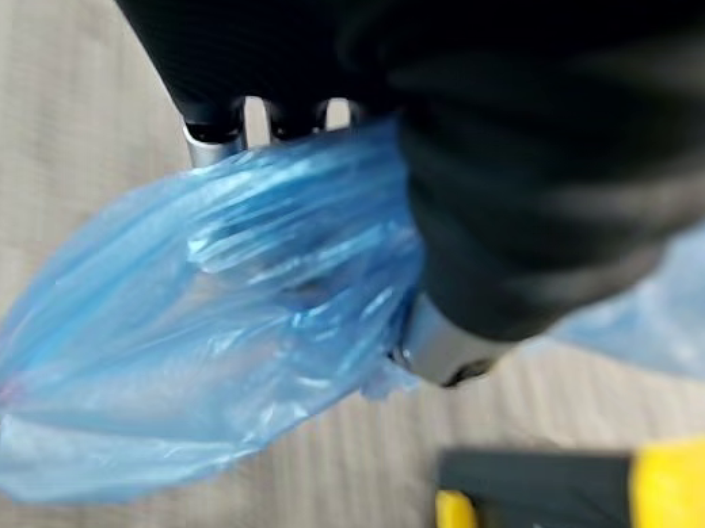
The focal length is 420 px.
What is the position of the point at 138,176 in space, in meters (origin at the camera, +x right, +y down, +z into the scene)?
(-0.298, -0.121, 0.613)

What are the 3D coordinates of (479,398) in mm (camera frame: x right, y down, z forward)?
(264, 282, 860)

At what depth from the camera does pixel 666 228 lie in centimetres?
6.2

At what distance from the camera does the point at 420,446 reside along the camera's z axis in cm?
75.2

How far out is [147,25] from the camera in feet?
0.24

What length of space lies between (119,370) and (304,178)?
0.222 feet

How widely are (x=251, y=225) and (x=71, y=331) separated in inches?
2.11

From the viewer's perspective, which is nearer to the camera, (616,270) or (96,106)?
(616,270)

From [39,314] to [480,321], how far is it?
4.33 inches

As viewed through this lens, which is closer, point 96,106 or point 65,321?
point 65,321

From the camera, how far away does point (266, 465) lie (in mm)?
595

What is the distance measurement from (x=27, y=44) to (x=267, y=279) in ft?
2.27

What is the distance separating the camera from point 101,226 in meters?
0.12

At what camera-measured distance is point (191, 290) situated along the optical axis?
0.355ft

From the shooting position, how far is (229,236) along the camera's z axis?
0.346 ft

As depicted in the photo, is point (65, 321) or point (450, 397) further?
point (450, 397)

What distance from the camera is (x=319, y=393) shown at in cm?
11.4
